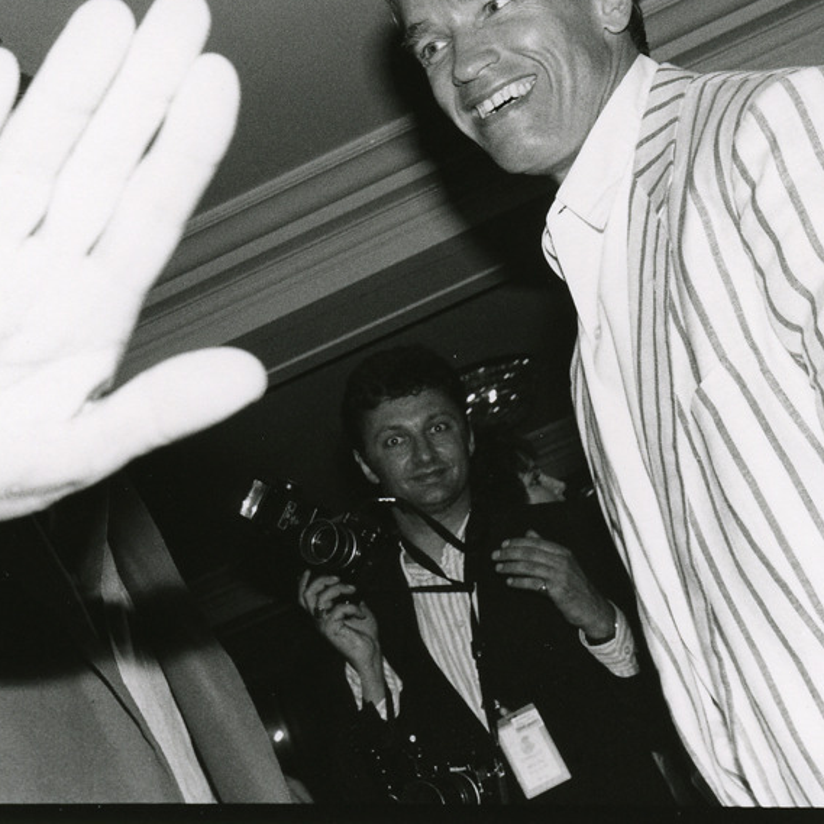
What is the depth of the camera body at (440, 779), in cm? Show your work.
Edge pixels: (374, 771), (507, 776)
Real size ~ 14.6 cm
Size in the image = sqrt((507 - 374)**2 + (776 - 771)**2) = 133 px
Focal length ~ 1300 px
Depth = focal length * real size / size in the image = 1300 * 14.6 / 133 = 142.7 cm
